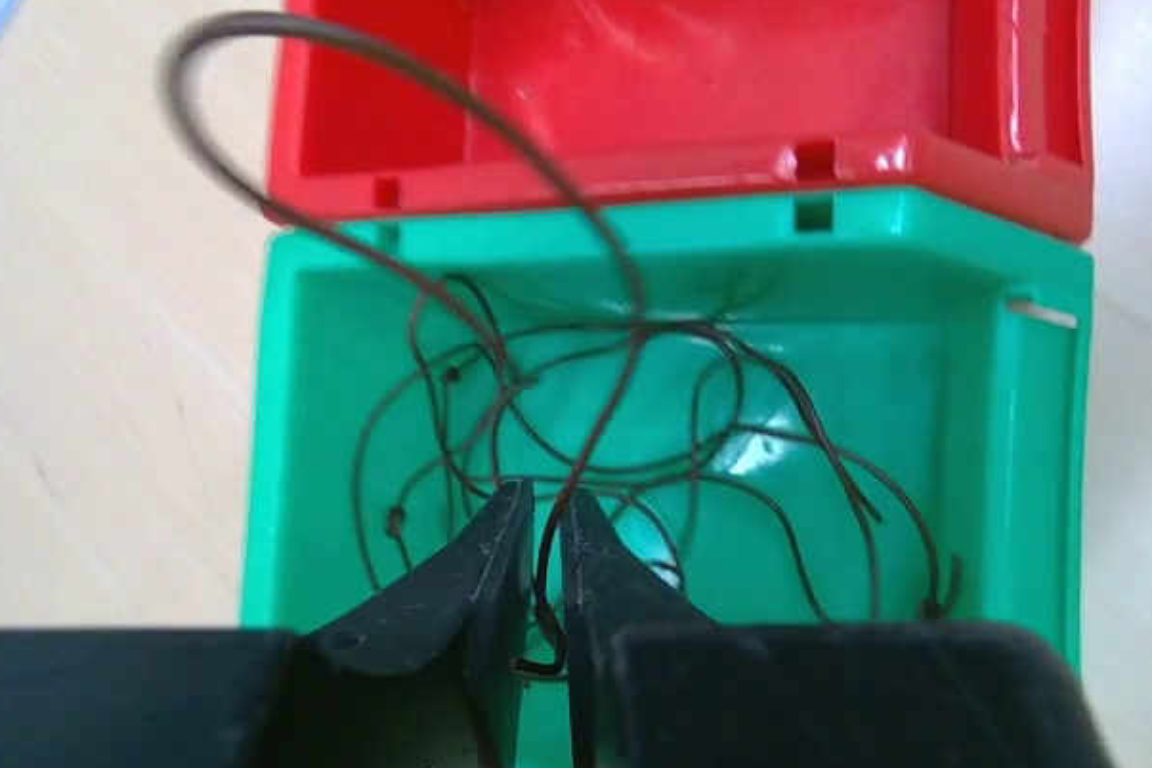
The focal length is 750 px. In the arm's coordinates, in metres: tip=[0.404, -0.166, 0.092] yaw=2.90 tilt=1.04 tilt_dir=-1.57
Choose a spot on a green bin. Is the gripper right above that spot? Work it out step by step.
Green bin: pixel (1028, 444)
Going straight down, the gripper lands at: (648, 495)
Error right in the picture ~ 0.091 m
Error up in the picture ~ 0.010 m
Picture right, in the arm's axes = (cos(yaw), sin(yaw)) = (cos(2.90), sin(2.90)) = (-0.971, 0.239)
Picture up, in the arm's axes = (-sin(yaw), cos(yaw)) = (-0.239, -0.971)
Move = error right * picture right + error up * picture up = 0.091 * (-0.971, 0.239) + 0.010 * (-0.239, -0.971) = (-0.091, 0.012) m
Target = tip + move = (0.404, -0.166) + (-0.091, 0.012) = (0.313, -0.154) m
Distance to move = sqrt((-0.091)**2 + 0.012**2) = 0.092 m
Lined up (within 0.02 m)? 0.092 >= 0.02, so no
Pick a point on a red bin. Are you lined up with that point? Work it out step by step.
Red bin: pixel (684, 62)
Going straight down, the gripper lands at: (648, 495)
Error right in the picture ~ 0.014 m
Error up in the picture ~ 0.128 m
Picture right, in the arm's axes = (cos(yaw), sin(yaw)) = (cos(2.90), sin(2.90)) = (-0.971, 0.239)
Picture up, in the arm's axes = (-sin(yaw), cos(yaw)) = (-0.239, -0.971)
Move = error right * picture right + error up * picture up = 0.014 * (-0.971, 0.239) + 0.128 * (-0.239, -0.971) = (-0.044, -0.121) m
Target = tip + move = (0.404, -0.166) + (-0.044, -0.121) = (0.360, -0.287) m
Distance to move = sqrt((-0.044)**2 + (-0.121)**2) = 0.129 m
Lined up (within 0.02 m)? 0.129 >= 0.02, so no
